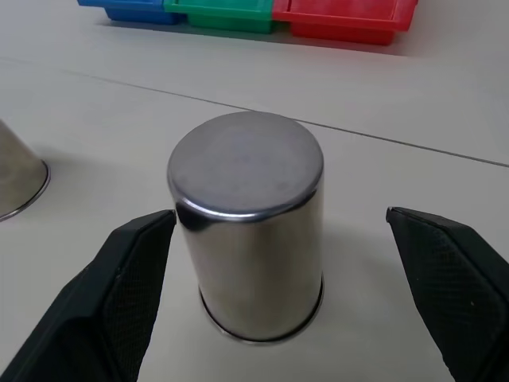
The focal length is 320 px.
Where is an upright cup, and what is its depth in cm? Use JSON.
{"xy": [248, 226], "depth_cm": 8.4}
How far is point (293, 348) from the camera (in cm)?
12.1
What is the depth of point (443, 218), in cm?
8.3
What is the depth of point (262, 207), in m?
0.084
